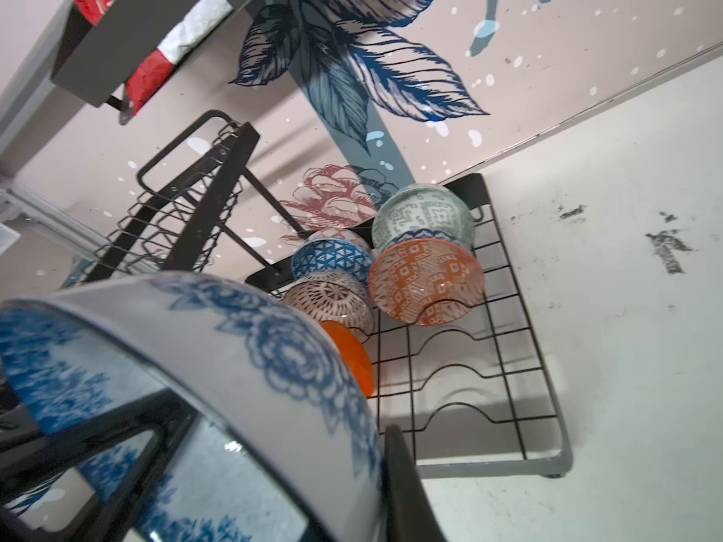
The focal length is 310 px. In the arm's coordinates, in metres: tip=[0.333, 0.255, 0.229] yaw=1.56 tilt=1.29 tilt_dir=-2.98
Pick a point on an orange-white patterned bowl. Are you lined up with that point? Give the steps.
Orange-white patterned bowl: pixel (425, 272)
Spot straight below the gripper: (516, 522)
Error right in the picture ≈ -0.022 m
Error up in the picture ≈ 0.217 m
Picture right, in the arm's axes = (cos(yaw), sin(yaw)) = (cos(1.56), sin(1.56)) = (0.011, 1.000)
Picture up, in the arm's axes = (-sin(yaw), cos(yaw)) = (-1.000, 0.011)
Move = error right × picture right + error up × picture up = -0.022 × (0.011, 1.000) + 0.217 × (-1.000, 0.011) = (-0.217, -0.020) m
Goal = tip + move = (0.333, 0.255) + (-0.217, -0.020) = (0.116, 0.235) m
Distance to move = √((-0.217)² + (-0.020)²) = 0.218 m
Lined up (within 0.02 m)? 0.218 ≥ 0.02, so no
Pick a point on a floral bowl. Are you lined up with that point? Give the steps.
Floral bowl: pixel (329, 296)
Spot straight below the gripper: (516, 522)
Error right in the picture ≈ -0.123 m
Error up in the picture ≈ 0.190 m
Picture right, in the arm's axes = (cos(yaw), sin(yaw)) = (cos(1.56), sin(1.56)) = (0.011, 1.000)
Picture up, in the arm's axes = (-sin(yaw), cos(yaw)) = (-1.000, 0.011)
Move = error right × picture right + error up × picture up = -0.123 × (0.011, 1.000) + 0.190 × (-1.000, 0.011) = (-0.191, -0.121) m
Goal = tip + move = (0.333, 0.255) + (-0.191, -0.121) = (0.142, 0.134) m
Distance to move = √((-0.191)² + (-0.121)²) = 0.226 m
Lined up (within 0.02 m)? 0.226 ≥ 0.02, so no
